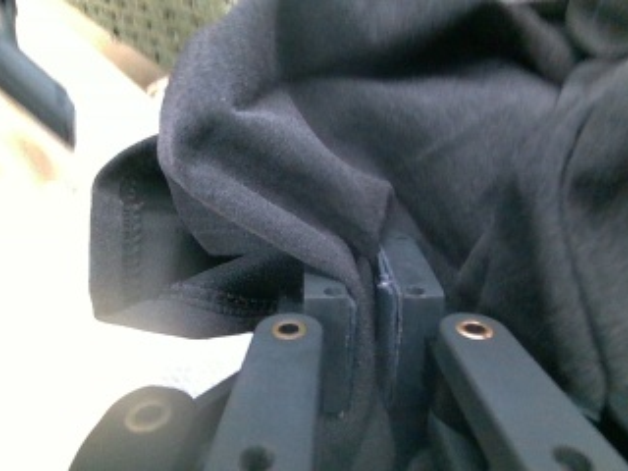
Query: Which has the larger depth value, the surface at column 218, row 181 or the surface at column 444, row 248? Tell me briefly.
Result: The surface at column 444, row 248 is farther.
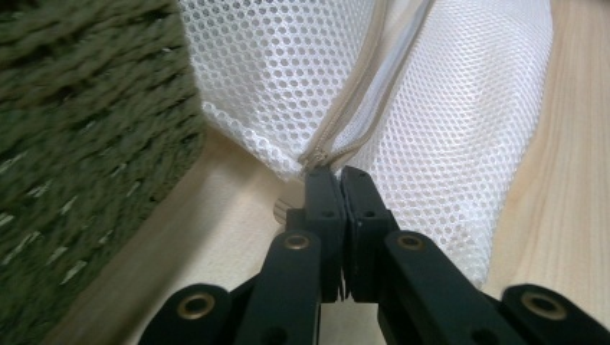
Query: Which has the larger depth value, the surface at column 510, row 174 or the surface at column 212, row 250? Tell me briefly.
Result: The surface at column 510, row 174 is farther.
